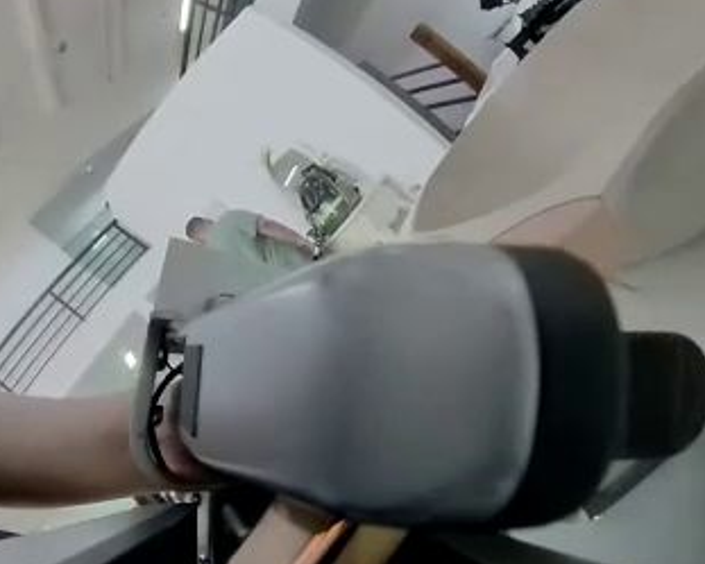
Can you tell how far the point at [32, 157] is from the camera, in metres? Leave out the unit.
4.355
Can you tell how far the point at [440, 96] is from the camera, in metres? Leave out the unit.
3.378
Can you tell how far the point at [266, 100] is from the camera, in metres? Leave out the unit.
2.243
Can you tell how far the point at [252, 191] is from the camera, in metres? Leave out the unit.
2.953
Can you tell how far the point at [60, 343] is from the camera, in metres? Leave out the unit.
3.692
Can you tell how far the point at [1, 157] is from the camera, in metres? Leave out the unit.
4.004
